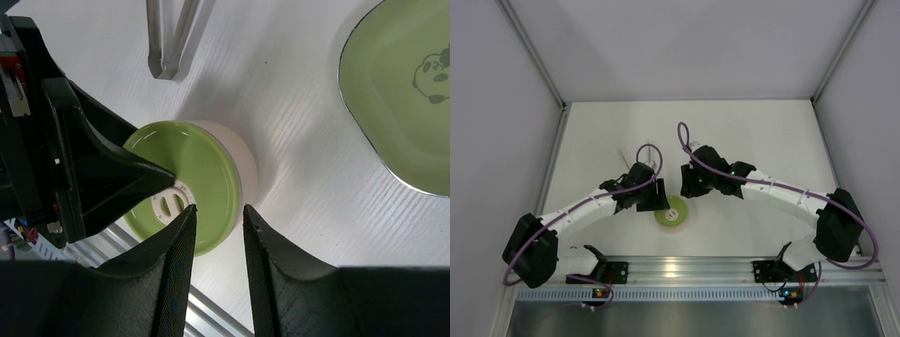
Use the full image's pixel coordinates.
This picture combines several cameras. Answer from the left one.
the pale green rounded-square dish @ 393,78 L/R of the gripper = Right.
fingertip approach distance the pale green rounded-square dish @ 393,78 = 4 in.
